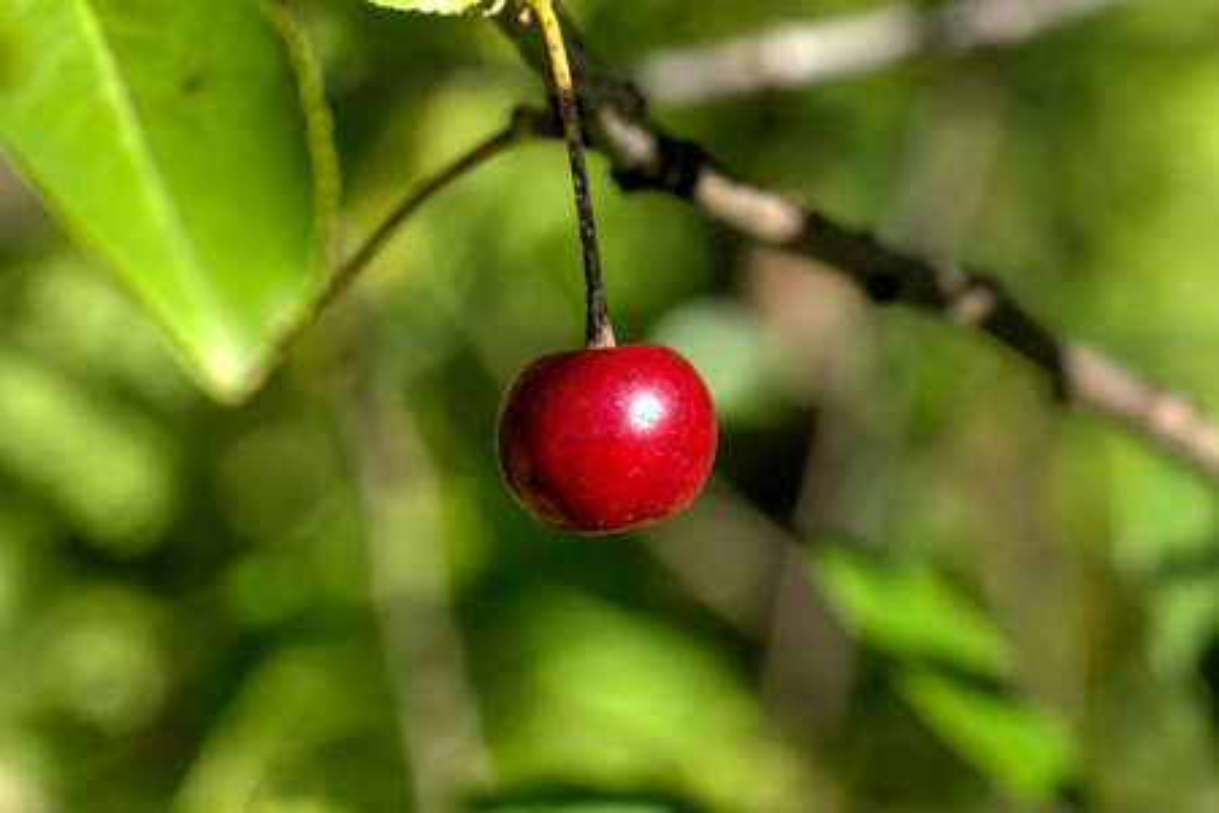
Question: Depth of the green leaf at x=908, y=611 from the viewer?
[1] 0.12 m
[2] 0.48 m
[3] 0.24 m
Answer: 3

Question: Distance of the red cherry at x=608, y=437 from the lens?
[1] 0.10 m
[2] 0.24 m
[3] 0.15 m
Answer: 3

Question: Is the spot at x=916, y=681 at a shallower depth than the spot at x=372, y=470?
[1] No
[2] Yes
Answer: 2

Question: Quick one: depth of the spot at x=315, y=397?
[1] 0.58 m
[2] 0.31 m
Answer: 2

